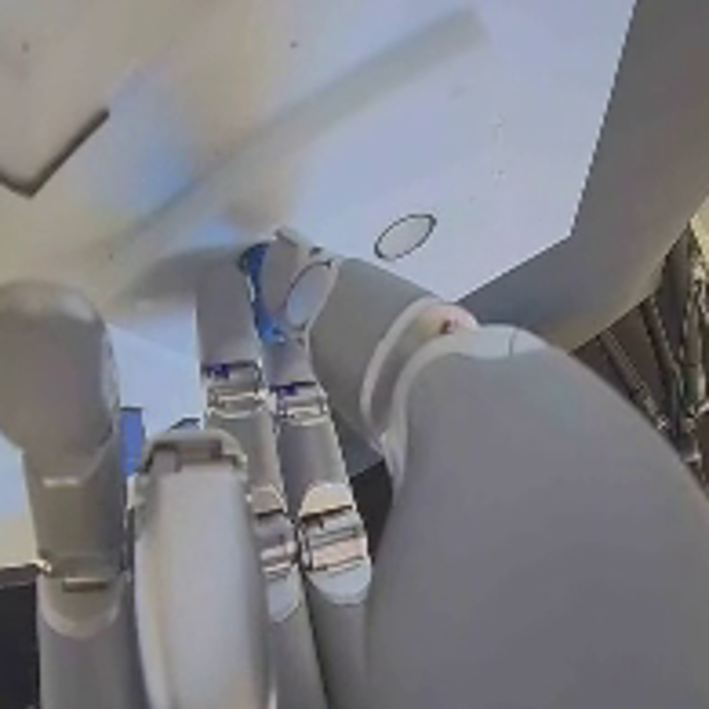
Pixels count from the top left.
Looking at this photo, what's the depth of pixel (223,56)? Pixel (223,56) sits 3.3 in from the camera.
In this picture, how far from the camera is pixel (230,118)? Along the camera's viewing axis, pixel (230,118) is 3.8 in out.
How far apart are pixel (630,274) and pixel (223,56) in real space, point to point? A string stretched from pixel (630,274) to pixel (223,56) would measure 17.1 in.
